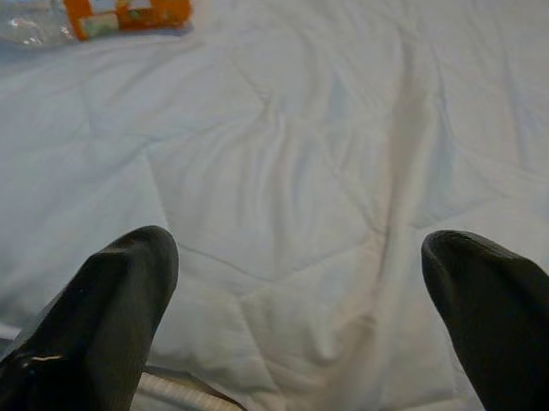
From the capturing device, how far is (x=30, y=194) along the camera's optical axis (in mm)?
237

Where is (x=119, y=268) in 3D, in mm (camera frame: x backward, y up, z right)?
(-73, -12, -30)

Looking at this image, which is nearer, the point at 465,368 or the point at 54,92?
the point at 465,368

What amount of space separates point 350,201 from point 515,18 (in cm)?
42.1

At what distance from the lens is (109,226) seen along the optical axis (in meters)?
0.234

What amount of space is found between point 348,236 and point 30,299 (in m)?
0.196

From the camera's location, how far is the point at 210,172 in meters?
0.254

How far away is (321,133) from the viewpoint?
28.8 centimetres

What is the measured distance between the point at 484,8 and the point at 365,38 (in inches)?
8.82

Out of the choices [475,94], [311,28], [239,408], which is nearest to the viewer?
[239,408]

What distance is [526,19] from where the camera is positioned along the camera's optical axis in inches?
19.27

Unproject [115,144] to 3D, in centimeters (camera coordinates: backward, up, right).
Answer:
(-25.9, 4.2, -10.9)

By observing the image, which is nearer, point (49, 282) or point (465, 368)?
point (465, 368)

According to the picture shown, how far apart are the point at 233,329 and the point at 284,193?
0.090 m

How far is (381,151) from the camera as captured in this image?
0.285m

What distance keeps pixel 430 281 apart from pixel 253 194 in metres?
0.157

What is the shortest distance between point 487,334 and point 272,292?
0.152m

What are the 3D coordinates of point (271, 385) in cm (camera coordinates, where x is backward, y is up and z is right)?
(-22.7, -10.8, -0.2)

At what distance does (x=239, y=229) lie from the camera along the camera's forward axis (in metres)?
0.235

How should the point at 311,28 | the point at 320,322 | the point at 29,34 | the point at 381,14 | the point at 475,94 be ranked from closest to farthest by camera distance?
the point at 320,322
the point at 29,34
the point at 475,94
the point at 311,28
the point at 381,14

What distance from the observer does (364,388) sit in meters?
0.205

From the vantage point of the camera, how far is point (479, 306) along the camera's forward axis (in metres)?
0.080
